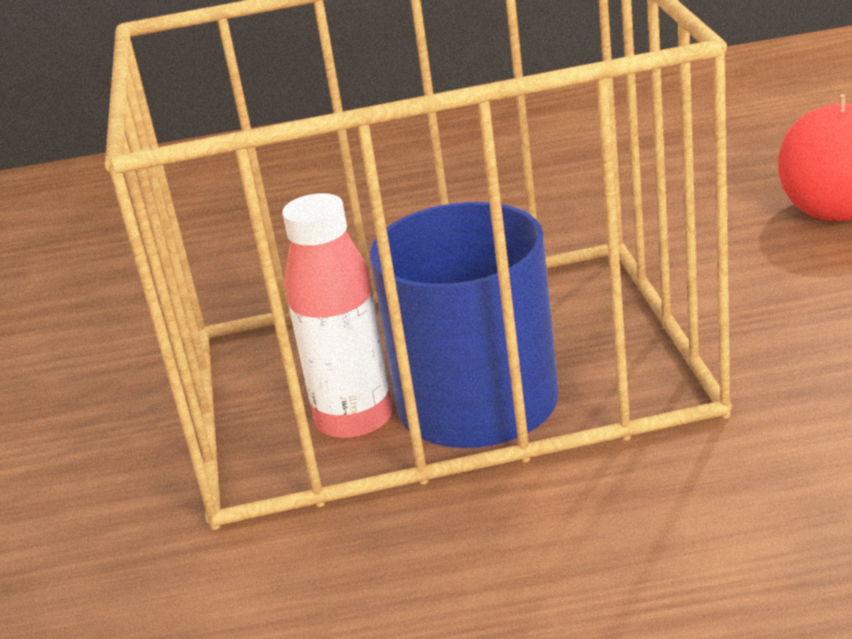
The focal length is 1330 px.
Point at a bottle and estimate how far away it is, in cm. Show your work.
Pixel: (334, 319)
Edge pixels: (309, 195), (357, 435)
Apparent size = √((357 − 309)² + (435 − 195)²) = 245 px
Physical size ≈ 13.2 cm
Depth = focal length × physical size ÷ apparent size = 1330 × 13.2 ÷ 245 = 71.7 cm
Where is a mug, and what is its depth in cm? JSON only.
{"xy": [468, 322], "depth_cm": 64.4}
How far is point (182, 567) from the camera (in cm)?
63.4
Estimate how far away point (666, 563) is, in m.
0.593
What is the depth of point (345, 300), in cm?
66.5
